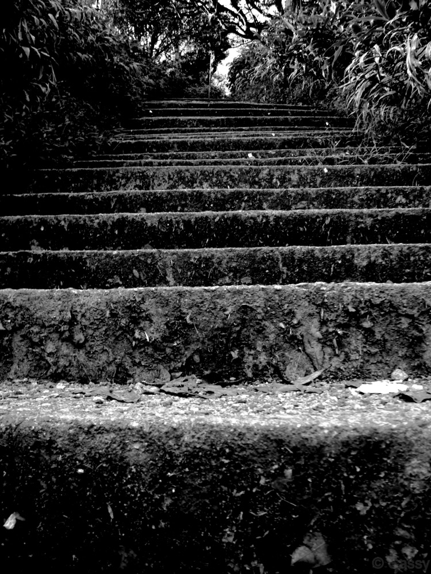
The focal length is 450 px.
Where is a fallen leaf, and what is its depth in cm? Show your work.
Position in the image: (115, 394)
Opposite edges: (75, 391), (139, 397)
Size in pixels = sqrt((139 - 75)^2 + (397 - 391)^2) = 64 px
Real size: about 9.0 cm
Distance from the camera = focal length * real size / size in pixels = 450 * 9.0 / 64 = 63.3 cm
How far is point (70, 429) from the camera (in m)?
0.508
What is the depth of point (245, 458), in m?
0.484
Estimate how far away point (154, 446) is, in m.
0.495
